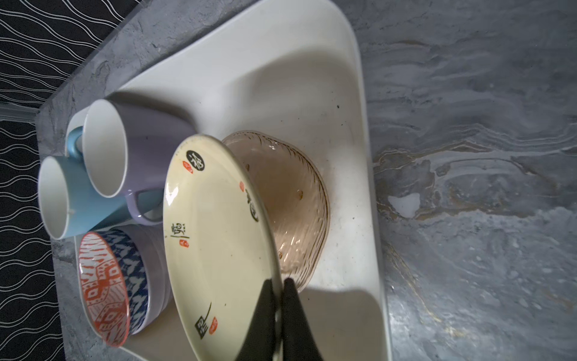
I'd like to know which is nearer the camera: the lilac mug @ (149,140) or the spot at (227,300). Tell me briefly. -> The nearer one is the spot at (227,300).
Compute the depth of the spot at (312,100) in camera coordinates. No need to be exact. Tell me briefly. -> 18 centimetres from the camera.
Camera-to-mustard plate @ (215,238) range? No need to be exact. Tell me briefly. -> Approximately 16 centimetres.
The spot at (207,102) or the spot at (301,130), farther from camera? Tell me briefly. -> I think the spot at (207,102).
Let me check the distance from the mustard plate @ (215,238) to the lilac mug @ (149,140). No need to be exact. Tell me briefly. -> Roughly 11 centimetres.
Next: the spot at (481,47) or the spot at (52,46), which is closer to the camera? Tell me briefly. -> It's the spot at (481,47).
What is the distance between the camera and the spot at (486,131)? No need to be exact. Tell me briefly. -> It's roughly 13 centimetres from the lens.
